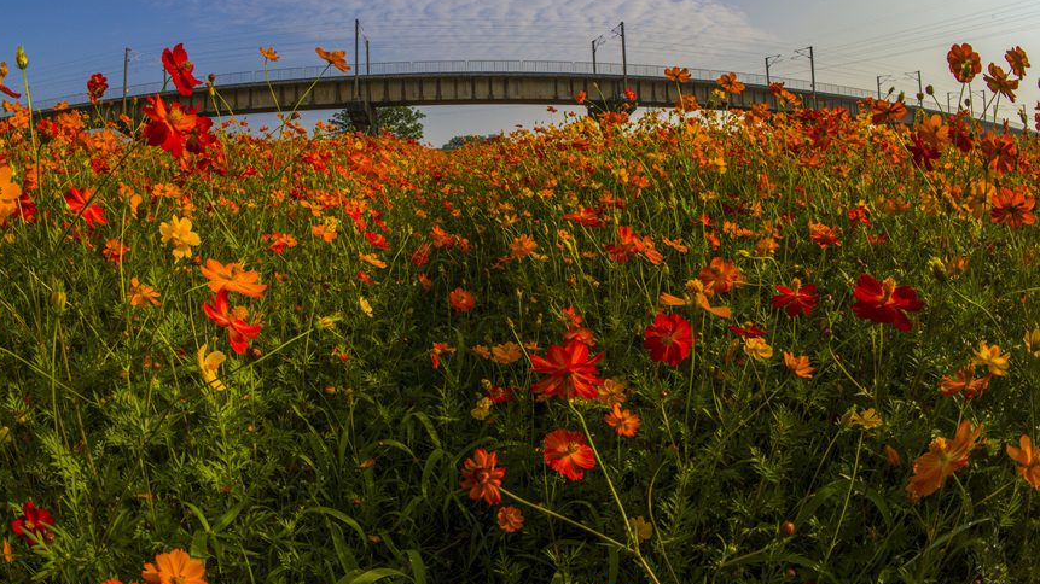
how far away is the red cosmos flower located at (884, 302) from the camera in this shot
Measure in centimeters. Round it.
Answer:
Looks like 60 centimeters.
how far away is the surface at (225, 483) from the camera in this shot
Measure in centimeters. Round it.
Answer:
Looks like 69 centimeters.
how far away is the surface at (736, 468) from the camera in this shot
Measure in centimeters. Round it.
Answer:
Looks like 75 centimeters.
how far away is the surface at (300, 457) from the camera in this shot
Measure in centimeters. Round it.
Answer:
Looks like 81 centimeters.
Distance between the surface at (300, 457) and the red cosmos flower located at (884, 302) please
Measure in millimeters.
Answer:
It's about 640 millimeters.
